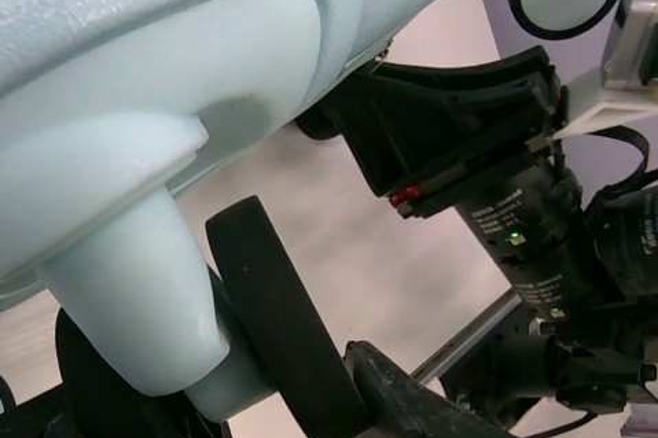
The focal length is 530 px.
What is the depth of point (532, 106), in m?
0.24
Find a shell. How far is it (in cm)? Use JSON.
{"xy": [30, 61], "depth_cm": 6.7}
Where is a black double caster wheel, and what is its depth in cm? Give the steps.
Pixel: (272, 343)
Opposite edges: (251, 343), (315, 309)
Span in the image = √((315 − 251)² + (343 − 309)²) = 72 px
Actual span ≈ 1.3 cm
Depth = focal length × actual span / span in the image = 530 × 1.3 / 72 = 9.6 cm
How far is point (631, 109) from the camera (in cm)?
24.1
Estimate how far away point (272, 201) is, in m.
0.40
